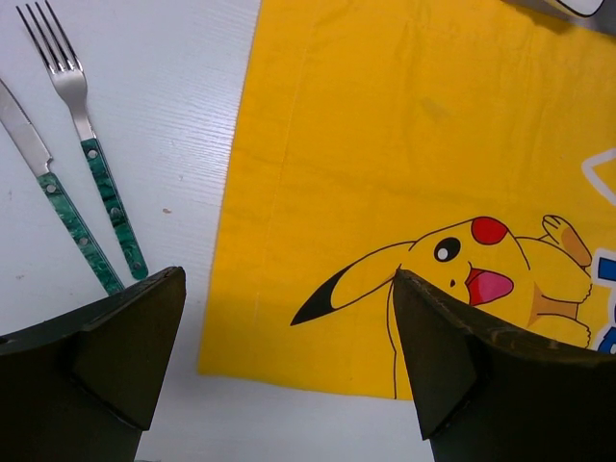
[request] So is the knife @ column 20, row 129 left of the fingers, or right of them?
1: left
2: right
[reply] 1
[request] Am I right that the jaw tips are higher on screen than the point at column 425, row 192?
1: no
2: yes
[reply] 1
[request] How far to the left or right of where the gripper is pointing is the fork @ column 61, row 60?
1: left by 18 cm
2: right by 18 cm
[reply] 1
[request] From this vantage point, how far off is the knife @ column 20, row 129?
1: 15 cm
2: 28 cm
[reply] 2
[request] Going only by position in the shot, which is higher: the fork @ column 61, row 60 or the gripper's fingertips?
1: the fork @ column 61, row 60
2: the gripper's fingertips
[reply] 1
